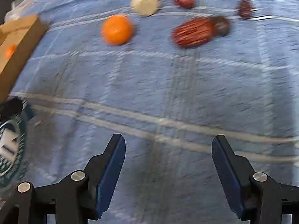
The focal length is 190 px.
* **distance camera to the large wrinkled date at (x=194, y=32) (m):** 0.18
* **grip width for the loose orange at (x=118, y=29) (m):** 0.04
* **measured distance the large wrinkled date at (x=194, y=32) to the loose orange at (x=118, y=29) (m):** 0.09
